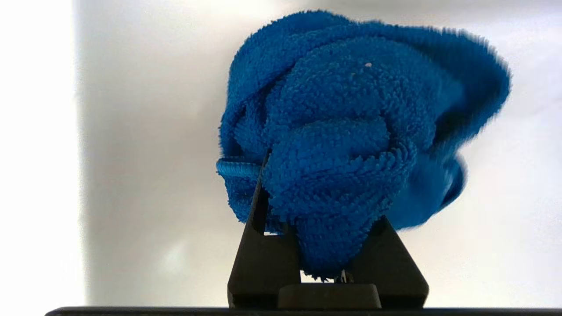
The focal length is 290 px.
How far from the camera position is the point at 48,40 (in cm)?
18.4

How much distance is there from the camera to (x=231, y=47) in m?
0.197

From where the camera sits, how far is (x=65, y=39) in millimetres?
185

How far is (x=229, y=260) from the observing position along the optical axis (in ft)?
0.626

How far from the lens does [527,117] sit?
17.8cm
